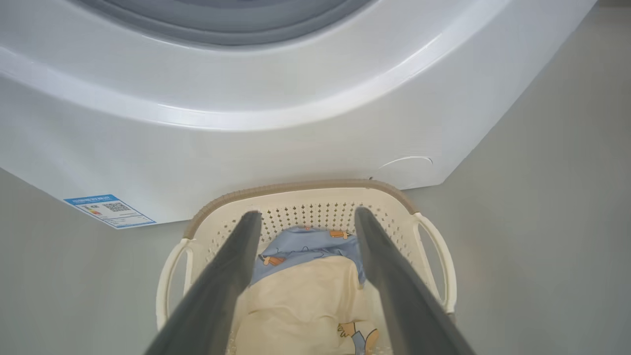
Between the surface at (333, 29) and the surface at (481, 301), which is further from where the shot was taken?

the surface at (481, 301)

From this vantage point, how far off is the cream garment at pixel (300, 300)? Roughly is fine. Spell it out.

thirty-five centimetres

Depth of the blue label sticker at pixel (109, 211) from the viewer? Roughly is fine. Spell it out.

thirty-three centimetres

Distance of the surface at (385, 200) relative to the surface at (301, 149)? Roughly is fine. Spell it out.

thirteen centimetres

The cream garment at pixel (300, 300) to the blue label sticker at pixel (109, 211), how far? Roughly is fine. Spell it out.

thirty centimetres

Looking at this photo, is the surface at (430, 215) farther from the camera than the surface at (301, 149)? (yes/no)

yes

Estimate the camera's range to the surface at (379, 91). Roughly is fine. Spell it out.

twenty-three centimetres

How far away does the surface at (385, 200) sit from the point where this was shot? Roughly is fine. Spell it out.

thirty-one centimetres

